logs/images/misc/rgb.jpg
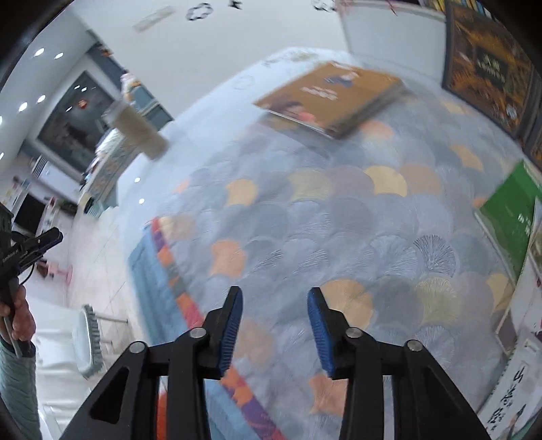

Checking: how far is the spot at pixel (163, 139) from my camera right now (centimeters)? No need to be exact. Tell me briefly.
Maybe 44 cm.
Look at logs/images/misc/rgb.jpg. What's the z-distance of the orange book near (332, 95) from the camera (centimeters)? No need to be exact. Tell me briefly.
About 26 cm from the camera.
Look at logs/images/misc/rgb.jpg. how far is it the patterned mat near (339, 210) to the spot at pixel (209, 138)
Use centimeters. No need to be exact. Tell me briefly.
The distance is about 31 cm.
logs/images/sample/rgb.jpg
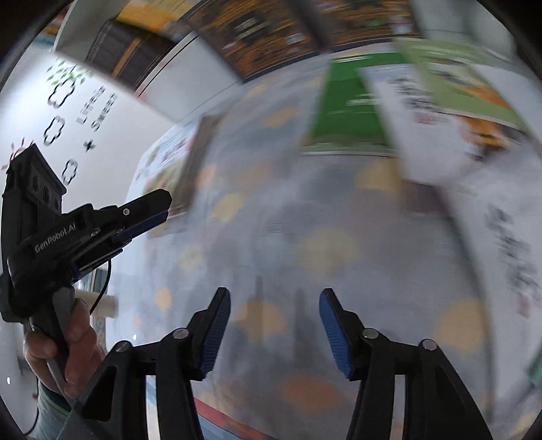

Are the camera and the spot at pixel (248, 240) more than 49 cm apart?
no
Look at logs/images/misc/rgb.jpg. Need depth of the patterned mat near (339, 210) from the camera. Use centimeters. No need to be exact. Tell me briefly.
I'd estimate 21 cm.
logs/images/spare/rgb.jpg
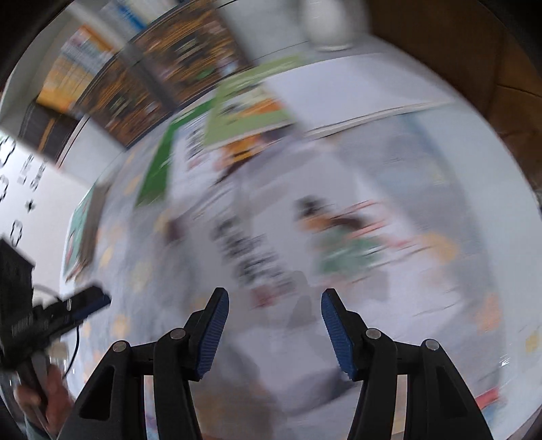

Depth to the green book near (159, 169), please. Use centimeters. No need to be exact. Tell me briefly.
Its depth is about 29 cm.
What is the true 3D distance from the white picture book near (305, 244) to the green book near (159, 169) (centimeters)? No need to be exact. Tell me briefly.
Approximately 28 cm.
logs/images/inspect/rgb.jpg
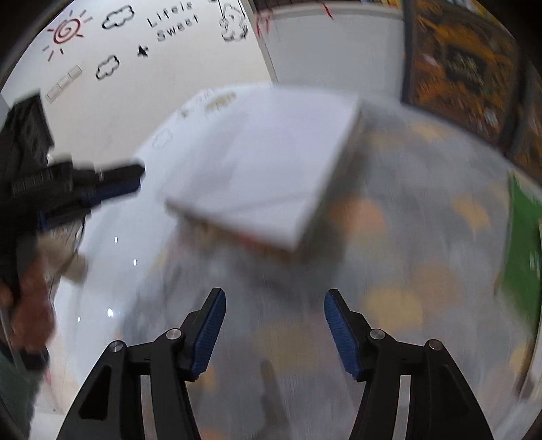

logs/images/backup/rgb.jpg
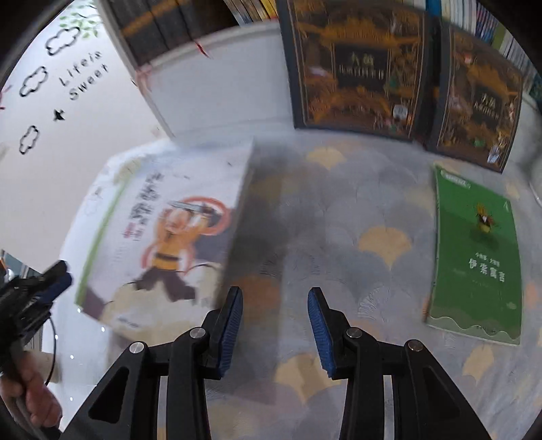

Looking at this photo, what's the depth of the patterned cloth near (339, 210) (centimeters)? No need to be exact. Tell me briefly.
That's 23 cm.
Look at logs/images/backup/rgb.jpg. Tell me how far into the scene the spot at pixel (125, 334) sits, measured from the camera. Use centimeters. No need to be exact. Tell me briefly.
14 cm, roughly.
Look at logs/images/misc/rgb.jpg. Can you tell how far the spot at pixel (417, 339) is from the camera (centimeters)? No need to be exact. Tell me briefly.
Estimated at 14 cm.
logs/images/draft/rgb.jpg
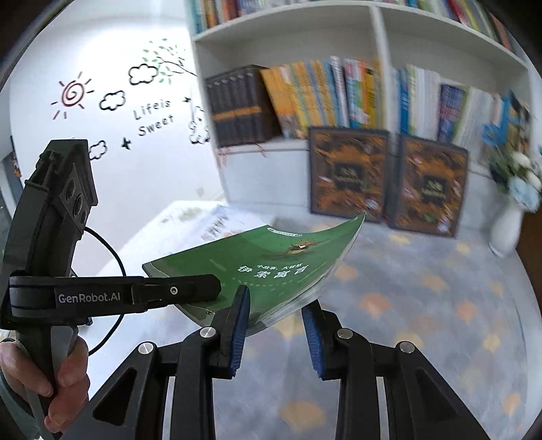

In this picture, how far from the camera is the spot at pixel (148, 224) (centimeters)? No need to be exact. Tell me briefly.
The camera is 68 cm from the spot at pixel (148, 224).
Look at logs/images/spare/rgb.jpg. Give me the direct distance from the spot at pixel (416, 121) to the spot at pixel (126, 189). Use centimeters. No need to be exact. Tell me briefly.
49 cm or so.
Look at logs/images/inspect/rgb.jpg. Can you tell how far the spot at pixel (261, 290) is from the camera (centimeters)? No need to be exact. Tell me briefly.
Depth: 17 cm.
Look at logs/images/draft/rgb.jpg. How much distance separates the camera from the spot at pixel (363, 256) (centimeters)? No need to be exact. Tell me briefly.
Roughly 41 cm.
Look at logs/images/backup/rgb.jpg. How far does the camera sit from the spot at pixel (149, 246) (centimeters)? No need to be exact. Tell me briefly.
18 cm, roughly.
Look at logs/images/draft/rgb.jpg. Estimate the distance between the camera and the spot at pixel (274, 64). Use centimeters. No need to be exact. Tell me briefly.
That's 52 cm.
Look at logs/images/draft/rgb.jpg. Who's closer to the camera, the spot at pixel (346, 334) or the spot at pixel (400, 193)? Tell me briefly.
I'd say the spot at pixel (346, 334).
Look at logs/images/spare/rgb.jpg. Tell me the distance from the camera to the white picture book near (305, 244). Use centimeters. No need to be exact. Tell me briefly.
About 16 cm.
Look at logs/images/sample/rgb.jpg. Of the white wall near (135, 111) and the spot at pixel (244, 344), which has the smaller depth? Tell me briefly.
Should be the spot at pixel (244, 344).
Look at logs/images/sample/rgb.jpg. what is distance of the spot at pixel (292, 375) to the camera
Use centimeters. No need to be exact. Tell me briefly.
Looks like 17 cm.
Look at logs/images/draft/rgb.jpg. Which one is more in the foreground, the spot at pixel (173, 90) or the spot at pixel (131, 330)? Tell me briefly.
Looks like the spot at pixel (131, 330).
